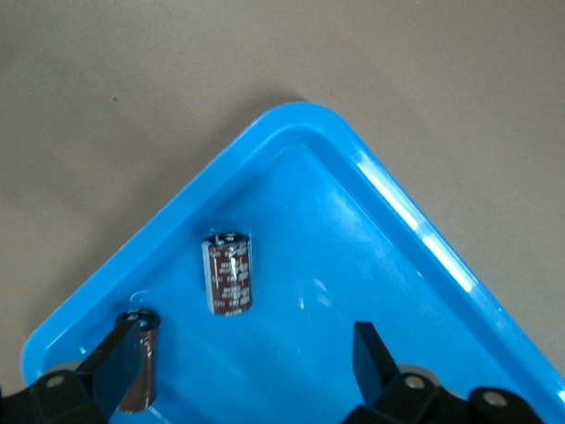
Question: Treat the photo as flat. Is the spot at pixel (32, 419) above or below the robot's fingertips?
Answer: below

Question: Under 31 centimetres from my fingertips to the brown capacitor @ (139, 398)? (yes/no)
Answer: yes

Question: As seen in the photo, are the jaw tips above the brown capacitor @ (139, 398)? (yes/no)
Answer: yes

